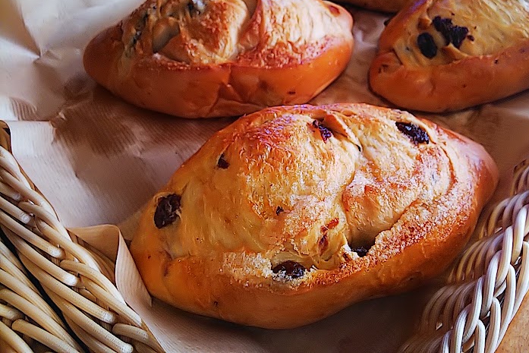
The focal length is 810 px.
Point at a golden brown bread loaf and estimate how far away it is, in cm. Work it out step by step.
Location: (310, 213)
Endpoints: (133, 256), (495, 168)
Apparent span = sqrt((495 - 133)^2 + (256 - 168)^2) = 373 px
Actual span ≈ 15.0 cm
Depth = focal length * actual span / apparent span = 810 * 15.0 / 373 = 32.6 cm
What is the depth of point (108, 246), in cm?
32.3
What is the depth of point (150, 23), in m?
0.401
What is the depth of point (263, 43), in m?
0.397
